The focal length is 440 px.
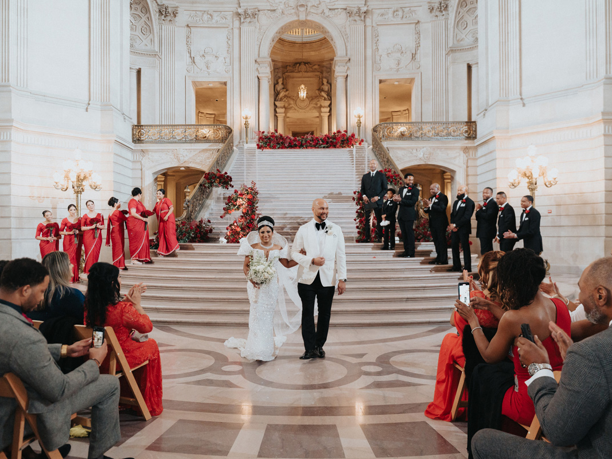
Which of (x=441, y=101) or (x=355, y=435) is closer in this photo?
(x=355, y=435)

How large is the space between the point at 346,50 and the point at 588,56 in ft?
36.6

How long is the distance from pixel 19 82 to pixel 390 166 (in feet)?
35.6

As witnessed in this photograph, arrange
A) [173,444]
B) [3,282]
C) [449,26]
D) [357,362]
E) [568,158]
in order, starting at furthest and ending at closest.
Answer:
1. [449,26]
2. [568,158]
3. [357,362]
4. [173,444]
5. [3,282]

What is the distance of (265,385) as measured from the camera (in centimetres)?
392

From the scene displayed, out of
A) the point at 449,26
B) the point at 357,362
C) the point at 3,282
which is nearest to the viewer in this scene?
the point at 3,282

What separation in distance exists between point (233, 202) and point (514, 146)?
8.39m

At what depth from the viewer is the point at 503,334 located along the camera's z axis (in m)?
2.35

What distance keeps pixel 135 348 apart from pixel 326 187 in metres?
11.6

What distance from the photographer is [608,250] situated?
10959 mm

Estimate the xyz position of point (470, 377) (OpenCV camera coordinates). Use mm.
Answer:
(1023, 926, 2752)

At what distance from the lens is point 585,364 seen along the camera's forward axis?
1526mm

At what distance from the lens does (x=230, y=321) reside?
6479mm

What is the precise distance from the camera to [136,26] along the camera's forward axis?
19.3 metres

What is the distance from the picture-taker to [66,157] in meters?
12.4

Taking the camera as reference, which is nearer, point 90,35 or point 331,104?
point 90,35

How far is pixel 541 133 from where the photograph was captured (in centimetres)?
1233

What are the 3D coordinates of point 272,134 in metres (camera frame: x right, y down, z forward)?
(-1.38, -3.92, 17.92)

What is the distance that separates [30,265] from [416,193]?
7.49 m

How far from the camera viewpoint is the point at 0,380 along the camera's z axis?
200 cm

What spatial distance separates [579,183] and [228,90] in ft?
48.6

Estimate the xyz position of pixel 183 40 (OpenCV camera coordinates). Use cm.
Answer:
(-571, -882, 2013)

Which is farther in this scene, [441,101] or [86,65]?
[441,101]
